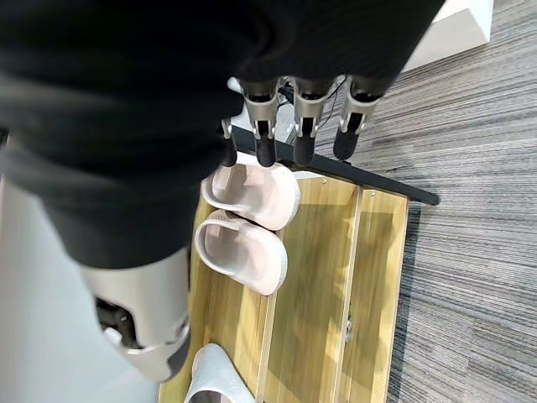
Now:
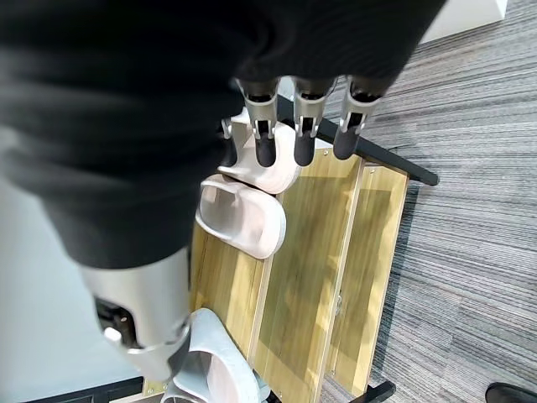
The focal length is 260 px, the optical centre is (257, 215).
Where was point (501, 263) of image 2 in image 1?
[511, 281]
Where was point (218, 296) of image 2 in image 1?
[225, 331]
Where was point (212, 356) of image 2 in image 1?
[221, 396]
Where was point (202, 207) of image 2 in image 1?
[207, 241]
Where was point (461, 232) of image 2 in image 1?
[468, 251]
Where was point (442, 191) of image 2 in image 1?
[444, 210]
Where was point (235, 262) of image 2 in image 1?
[240, 298]
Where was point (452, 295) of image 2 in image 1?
[464, 317]
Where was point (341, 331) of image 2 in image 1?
[353, 358]
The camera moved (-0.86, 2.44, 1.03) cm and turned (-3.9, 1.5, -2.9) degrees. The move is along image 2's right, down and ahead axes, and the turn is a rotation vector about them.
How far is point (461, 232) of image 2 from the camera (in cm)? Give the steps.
In image 1: (468, 251)
Lens distortion: small
Without the rotation = (468, 251) rotated by (3.9, -1.5, 2.9) degrees = (454, 243)
Shift in y = 243 - 232 = 11 px
Pixels from centre = 243 - 215 = 28 px
Depth = (focal length · move down - pixels from centre · move ahead) / shift = (260 · 2.44 - 28 · 1.03) / 11 = (634.4 - 28.84) / 11 = 605.56 / 11 = 55.1 cm
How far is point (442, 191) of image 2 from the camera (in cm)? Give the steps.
In image 1: (444, 210)
Lens distortion: small
Without the rotation = (444, 210) rotated by (3.9, -1.5, 2.9) degrees = (435, 202)
Shift in y = 202 - 191 = 11 px
Pixels from centre = 202 - 215 = -13 px
Depth = (focal length · move down - pixels from centre · move ahead) / shift = (260 · 2.44 - (-13) · 1.03) / 11 = (634.4 - (-13.39)) / 11 = 647.79 / 11 = 58.9 cm
